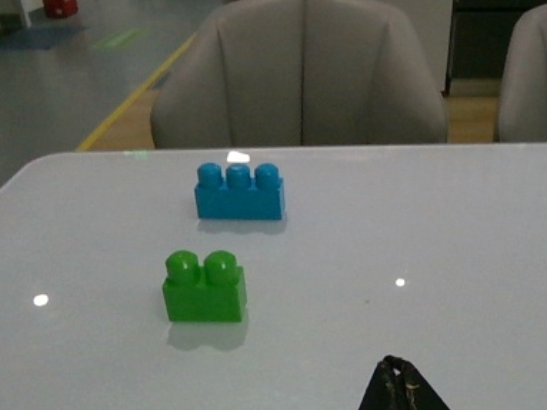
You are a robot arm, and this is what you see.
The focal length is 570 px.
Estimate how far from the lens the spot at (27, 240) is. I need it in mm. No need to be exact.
656
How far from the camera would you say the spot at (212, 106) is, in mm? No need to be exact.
961
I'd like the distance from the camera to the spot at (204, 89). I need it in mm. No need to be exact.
949
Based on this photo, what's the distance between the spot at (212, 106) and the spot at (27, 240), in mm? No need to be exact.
403
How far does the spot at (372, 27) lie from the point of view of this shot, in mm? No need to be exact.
925
